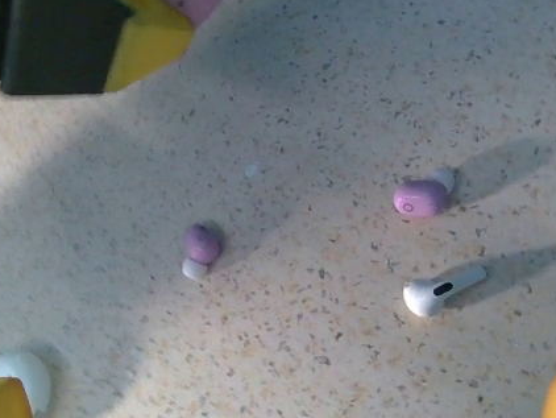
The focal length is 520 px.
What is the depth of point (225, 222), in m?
0.268
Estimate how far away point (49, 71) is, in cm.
17.6
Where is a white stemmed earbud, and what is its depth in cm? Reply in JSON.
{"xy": [426, 296], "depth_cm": 19.9}
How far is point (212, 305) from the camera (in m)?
0.251
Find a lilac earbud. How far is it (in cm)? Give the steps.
Location: (417, 199)
Edges: (396, 206), (453, 187)
Apparent size = √((453 - 396)² + (206 - 187)²) = 60 px
True size ≈ 2.6 cm
Distance = focal length · true size / apparent size = 520 · 2.6 / 60 = 22.5 cm
